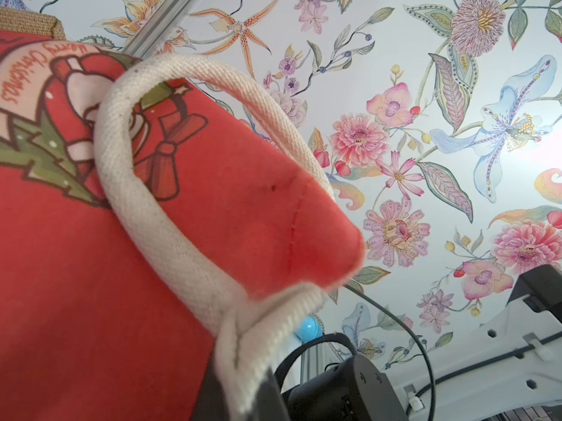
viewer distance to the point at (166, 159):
123 mm
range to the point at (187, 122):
131 mm
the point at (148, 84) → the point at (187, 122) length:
23 mm
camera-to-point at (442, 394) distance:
275 mm
